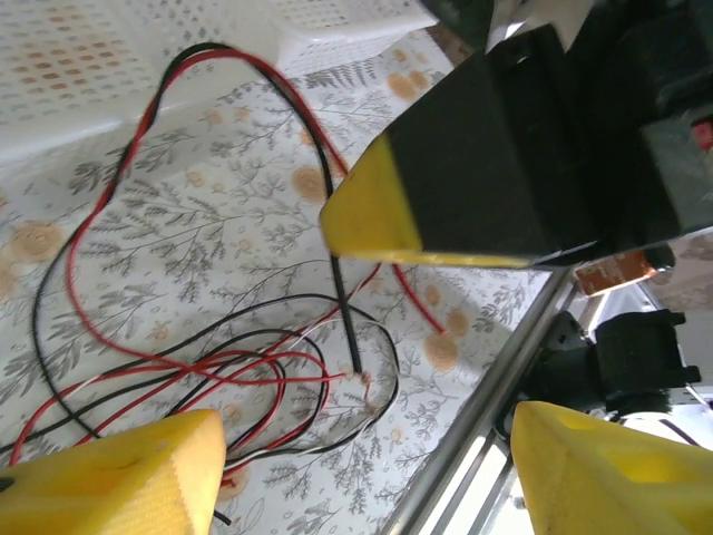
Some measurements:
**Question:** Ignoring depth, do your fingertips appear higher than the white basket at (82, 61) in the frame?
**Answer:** No.

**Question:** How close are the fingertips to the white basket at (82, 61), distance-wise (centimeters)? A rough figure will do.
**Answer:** 38 cm.

